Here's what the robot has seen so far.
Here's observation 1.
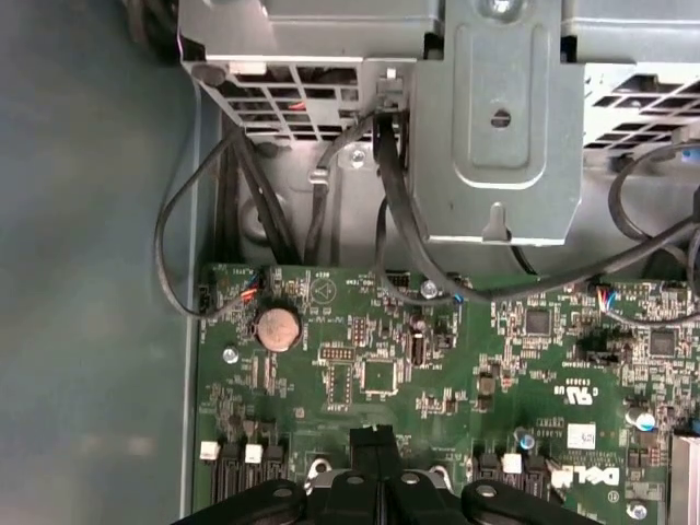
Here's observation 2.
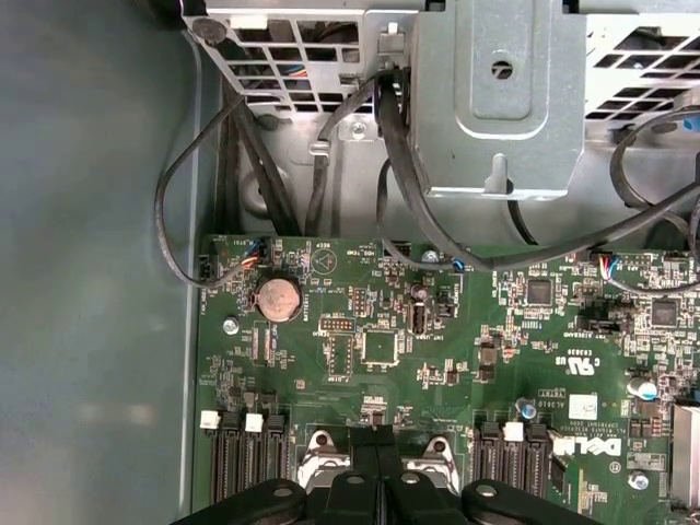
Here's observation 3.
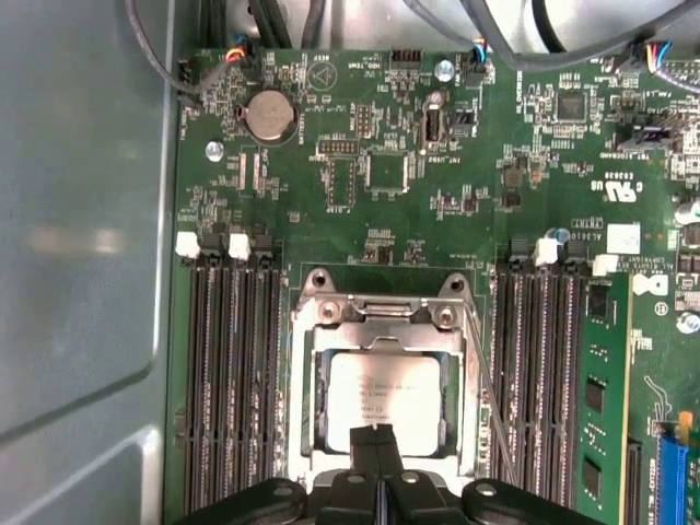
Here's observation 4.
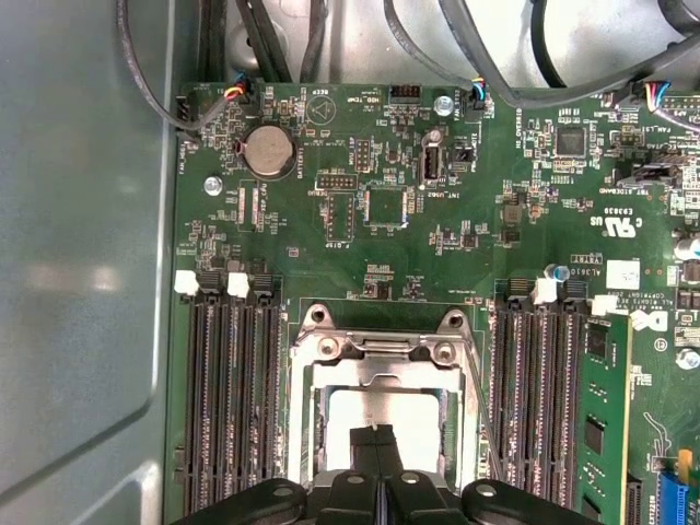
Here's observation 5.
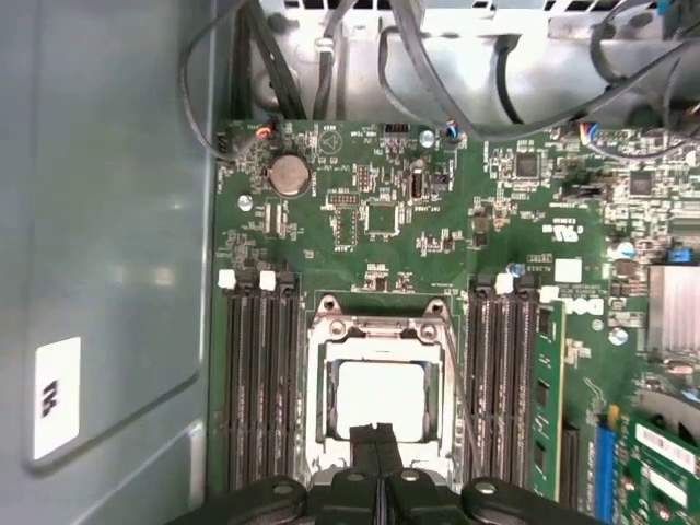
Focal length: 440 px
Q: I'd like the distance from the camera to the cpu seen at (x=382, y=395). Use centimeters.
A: 21.7 centimeters
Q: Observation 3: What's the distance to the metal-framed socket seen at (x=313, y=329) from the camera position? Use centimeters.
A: 17.4 centimeters
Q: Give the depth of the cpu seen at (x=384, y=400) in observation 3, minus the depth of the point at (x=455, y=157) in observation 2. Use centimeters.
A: 4.4 centimeters
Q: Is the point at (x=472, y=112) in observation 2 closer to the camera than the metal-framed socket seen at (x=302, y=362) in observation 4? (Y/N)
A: Y
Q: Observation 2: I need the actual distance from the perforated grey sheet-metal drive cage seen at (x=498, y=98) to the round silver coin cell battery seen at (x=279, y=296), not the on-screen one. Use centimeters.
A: 12.6 centimeters
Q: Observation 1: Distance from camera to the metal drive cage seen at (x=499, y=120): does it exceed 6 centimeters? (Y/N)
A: Y
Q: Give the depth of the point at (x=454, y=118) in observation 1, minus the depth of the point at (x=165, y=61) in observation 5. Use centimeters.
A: -5.0 centimeters
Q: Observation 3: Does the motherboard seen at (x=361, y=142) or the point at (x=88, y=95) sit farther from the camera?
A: the motherboard seen at (x=361, y=142)
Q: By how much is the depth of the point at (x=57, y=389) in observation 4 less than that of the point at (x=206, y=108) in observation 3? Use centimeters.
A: 6.3 centimeters
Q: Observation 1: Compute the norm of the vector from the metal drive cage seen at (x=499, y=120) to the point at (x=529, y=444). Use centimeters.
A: 14.7 centimeters
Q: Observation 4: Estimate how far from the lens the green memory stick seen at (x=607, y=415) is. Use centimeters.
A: 15.0 centimeters
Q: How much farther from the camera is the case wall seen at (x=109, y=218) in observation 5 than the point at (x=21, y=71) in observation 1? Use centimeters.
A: 3.8 centimeters
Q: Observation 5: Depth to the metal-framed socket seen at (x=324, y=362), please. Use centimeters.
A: 22.2 centimeters
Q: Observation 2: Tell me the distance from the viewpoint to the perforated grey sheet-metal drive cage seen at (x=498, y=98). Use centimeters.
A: 12.4 centimeters
